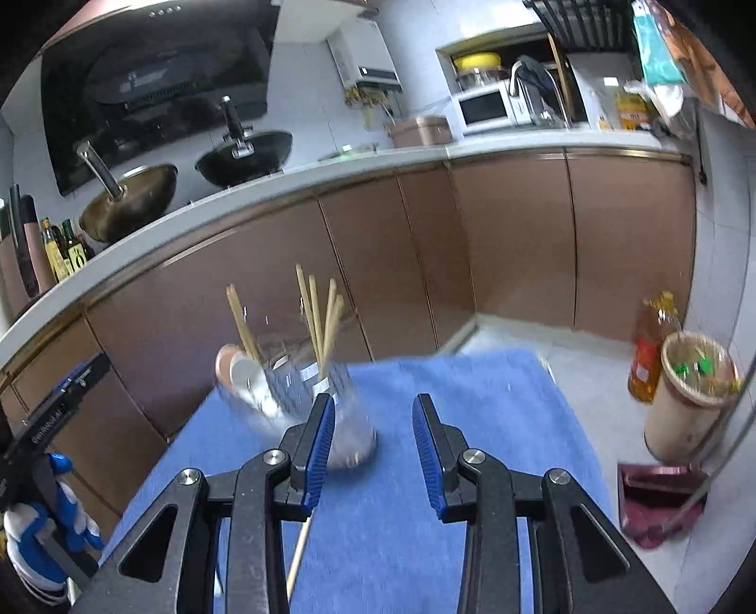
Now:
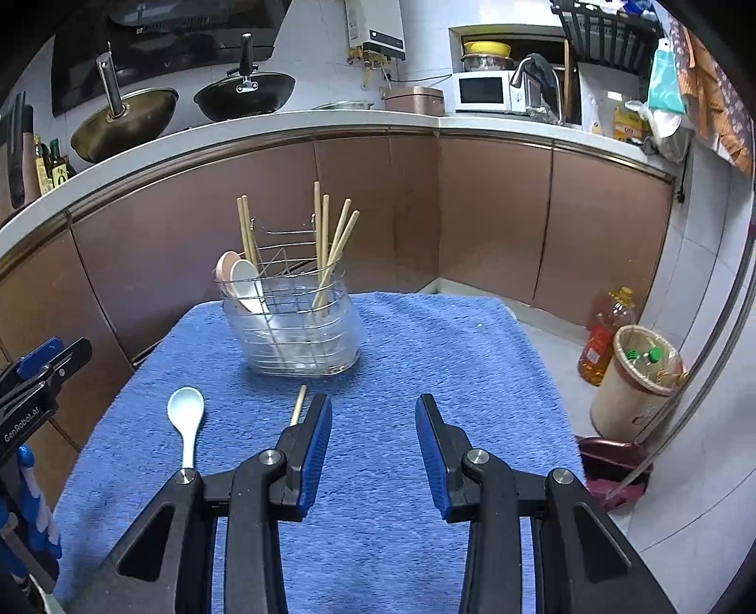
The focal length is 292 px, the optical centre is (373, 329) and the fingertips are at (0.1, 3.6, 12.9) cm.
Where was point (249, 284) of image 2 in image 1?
[249, 383]
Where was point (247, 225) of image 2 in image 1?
[241, 318]
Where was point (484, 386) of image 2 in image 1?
[513, 450]
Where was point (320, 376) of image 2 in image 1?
[335, 468]
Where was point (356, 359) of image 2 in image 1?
[372, 448]
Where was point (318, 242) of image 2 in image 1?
[312, 329]
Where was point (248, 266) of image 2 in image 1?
[248, 363]
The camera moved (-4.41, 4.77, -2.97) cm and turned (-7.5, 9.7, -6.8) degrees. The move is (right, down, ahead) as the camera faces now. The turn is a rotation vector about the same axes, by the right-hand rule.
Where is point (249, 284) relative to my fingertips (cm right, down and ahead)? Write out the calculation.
In image 1: (249, 383)
Lens distortion: small
Without the rotation = (249, 383) rotated by (7.5, -9.7, 6.8) degrees = (184, 328)
Shift in x = 184 − 249 = -65 px
Pixels from centre = 184 − 373 = -189 px
Depth = (focal length × move right − pixels from centre × move ahead) ÷ shift = (292 × (-4.41) − (-189) × (-2.97)) ÷ (-65) = (-1287.72 − 561.33) ÷ (-65) = -1849.05 ÷ (-65) = 28.4 cm
Right of the camera ≈ -13.0 cm
Down from the camera ≈ -4.8 cm
From the fingertips = (right, down, depth) − fingertips = (-13.0, -4.8, 28.4) − (0.1, 3.6, 12.9) = (-13.1, -8.4, 15.5) cm
Would closing now pinch that exact spot? no
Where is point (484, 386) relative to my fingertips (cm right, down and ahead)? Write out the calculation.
In image 1: (513, 450)
Lens distortion: too large to triangulate
Estimated depth ≈ 30.0 cm
Right of the camera ≈ 12.2 cm
Down from the camera ≈ 6.2 cm
From the fingertips = (right, down, depth) − fingertips = (12.2, 6.2, 30.0) − (0.1, 3.6, 12.9) = (12.1, 2.6, 17.1) cm
Would closing now pinch that exact spot? no
